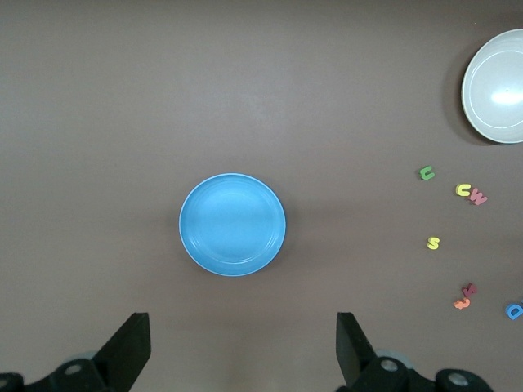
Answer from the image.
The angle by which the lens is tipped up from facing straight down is 9°.
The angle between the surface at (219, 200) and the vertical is 89°.
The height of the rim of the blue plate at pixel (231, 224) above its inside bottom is 1.8 cm.
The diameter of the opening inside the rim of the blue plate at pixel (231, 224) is 18.6 cm.
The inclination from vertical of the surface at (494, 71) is 88°.
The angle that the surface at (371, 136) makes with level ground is 0°.
